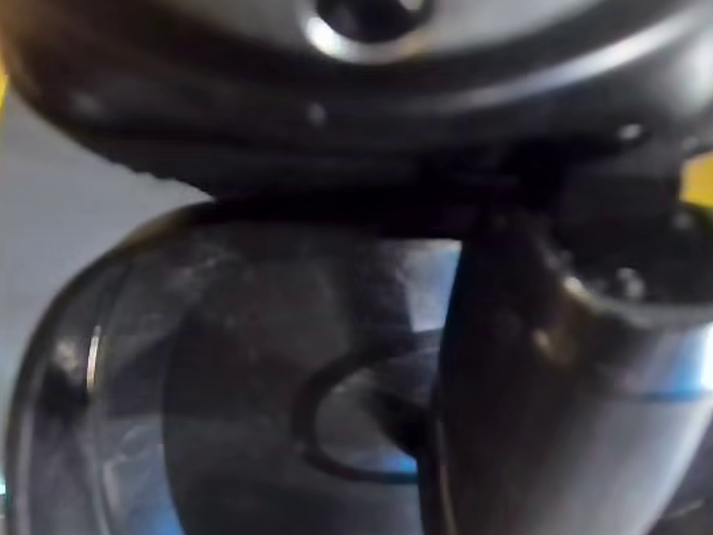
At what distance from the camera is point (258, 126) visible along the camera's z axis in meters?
0.051

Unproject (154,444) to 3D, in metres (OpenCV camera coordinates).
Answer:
(-0.046, 0.041, 0.093)

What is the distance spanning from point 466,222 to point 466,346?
2.0 cm

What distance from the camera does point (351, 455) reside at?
0.314 ft

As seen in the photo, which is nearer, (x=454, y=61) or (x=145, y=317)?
(x=454, y=61)

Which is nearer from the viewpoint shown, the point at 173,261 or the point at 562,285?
the point at 562,285

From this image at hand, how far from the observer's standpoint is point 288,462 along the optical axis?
0.316 ft

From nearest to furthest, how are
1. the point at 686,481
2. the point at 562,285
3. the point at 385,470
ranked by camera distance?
the point at 562,285 → the point at 385,470 → the point at 686,481

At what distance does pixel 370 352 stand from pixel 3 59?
72mm

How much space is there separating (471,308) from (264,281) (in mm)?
40

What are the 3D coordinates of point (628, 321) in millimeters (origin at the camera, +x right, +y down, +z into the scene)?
(28, 6, 41)

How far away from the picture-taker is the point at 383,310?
82mm

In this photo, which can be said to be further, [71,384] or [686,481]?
[686,481]

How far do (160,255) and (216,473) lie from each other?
0.056 metres

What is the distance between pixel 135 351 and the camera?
0.277 feet

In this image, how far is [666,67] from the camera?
50mm

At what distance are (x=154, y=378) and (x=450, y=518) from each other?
66 millimetres

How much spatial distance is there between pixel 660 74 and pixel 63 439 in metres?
0.116

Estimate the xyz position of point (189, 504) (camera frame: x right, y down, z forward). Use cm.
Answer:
(-4.0, 5.7, 9.6)

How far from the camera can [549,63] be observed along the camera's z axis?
0.159ft

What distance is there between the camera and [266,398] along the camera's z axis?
0.091 meters

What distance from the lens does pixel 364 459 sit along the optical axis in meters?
0.096

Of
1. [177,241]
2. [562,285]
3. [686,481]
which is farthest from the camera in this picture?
[686,481]
